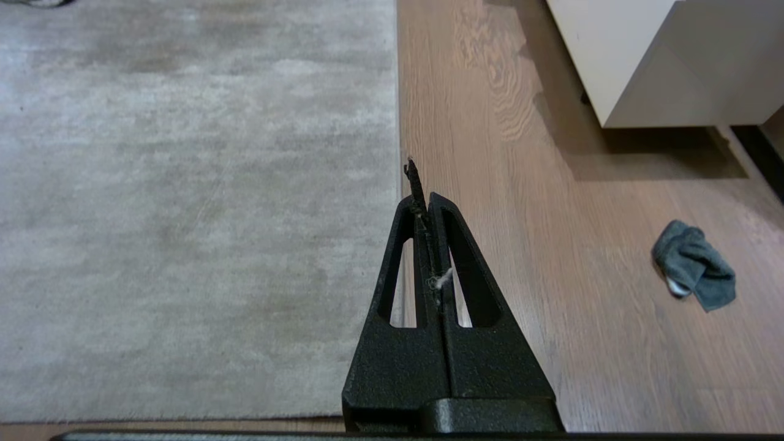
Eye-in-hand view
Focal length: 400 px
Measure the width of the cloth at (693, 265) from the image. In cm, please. around 11.6 centimetres
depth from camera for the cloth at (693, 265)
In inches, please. around 31.5 inches
